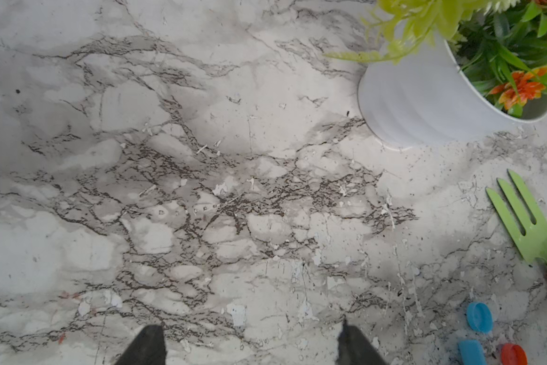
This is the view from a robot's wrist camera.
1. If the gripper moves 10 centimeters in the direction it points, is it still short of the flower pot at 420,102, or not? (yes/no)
yes
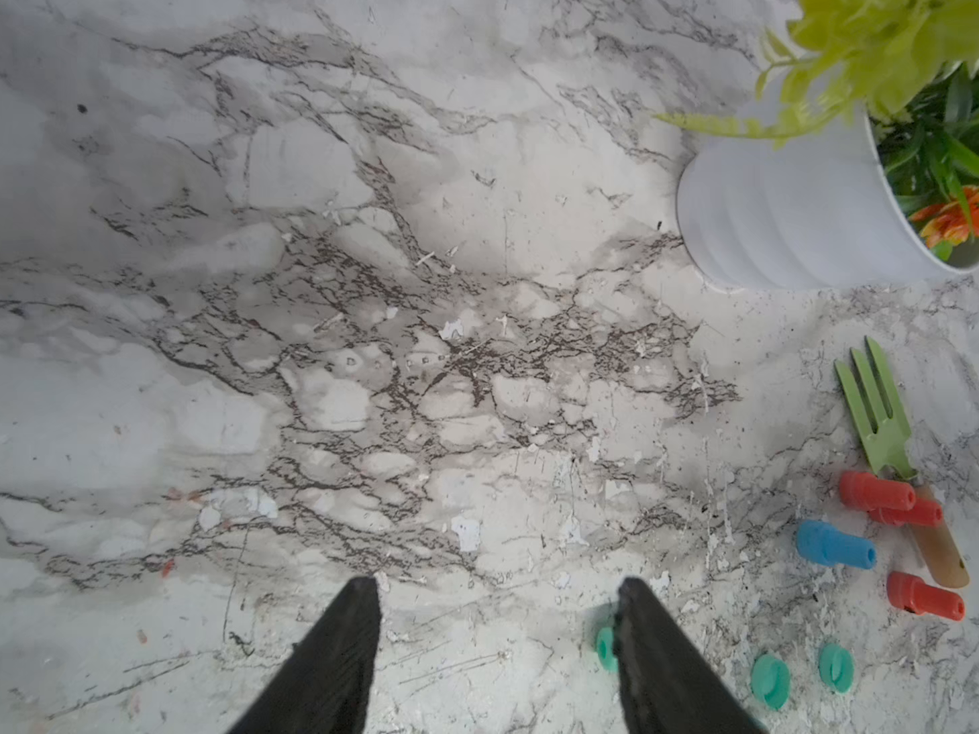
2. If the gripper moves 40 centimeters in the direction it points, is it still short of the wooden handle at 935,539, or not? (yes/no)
no
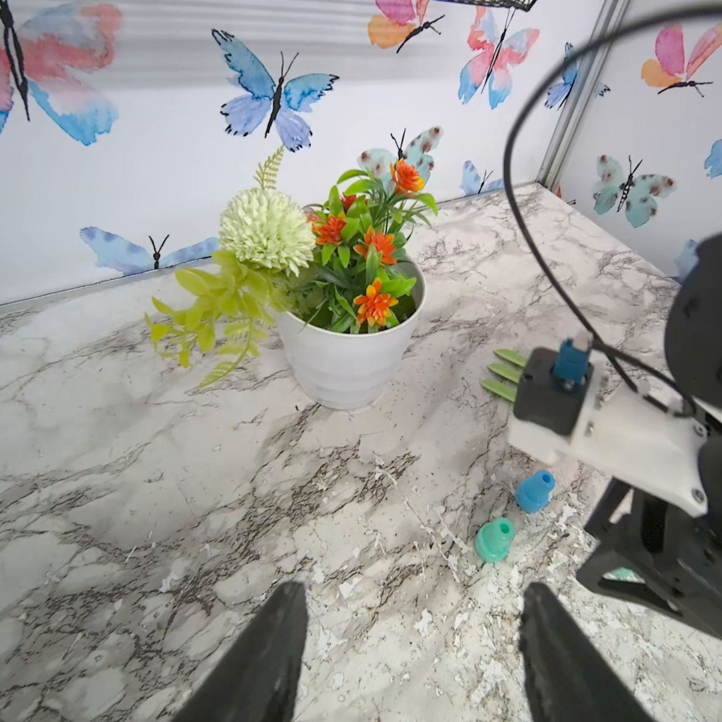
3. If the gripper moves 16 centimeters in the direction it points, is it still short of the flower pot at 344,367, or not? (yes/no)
yes
